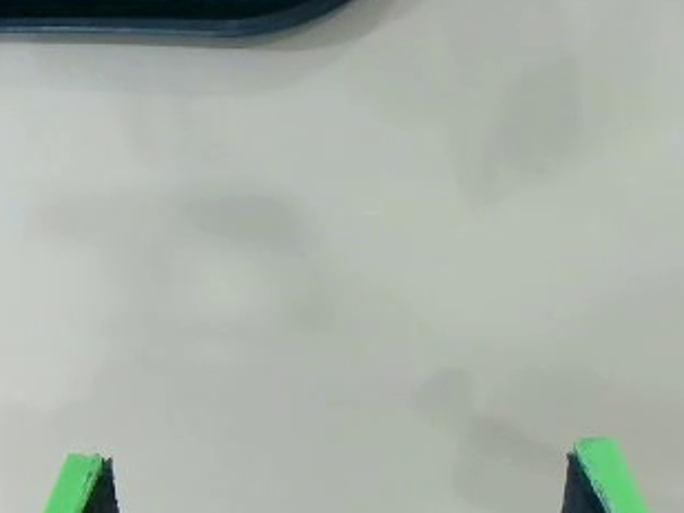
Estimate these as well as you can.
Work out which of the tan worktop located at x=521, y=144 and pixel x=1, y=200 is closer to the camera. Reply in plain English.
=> When the tan worktop located at x=521, y=144 and pixel x=1, y=200 are compared by distance to the camera, the closer is the tan worktop located at x=521, y=144.
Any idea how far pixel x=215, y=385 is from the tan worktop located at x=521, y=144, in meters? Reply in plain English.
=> The vector from pixel x=215, y=385 to the tan worktop located at x=521, y=144 has a length of 0.112 meters.
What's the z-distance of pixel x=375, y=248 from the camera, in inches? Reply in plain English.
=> The distance from the camera to pixel x=375, y=248 is 8.7 inches.
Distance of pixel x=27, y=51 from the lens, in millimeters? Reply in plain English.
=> In camera coordinates, pixel x=27, y=51 has a depth of 246 millimeters.
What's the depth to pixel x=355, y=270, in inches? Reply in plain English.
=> In camera coordinates, pixel x=355, y=270 has a depth of 8.8 inches.
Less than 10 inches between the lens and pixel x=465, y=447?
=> yes
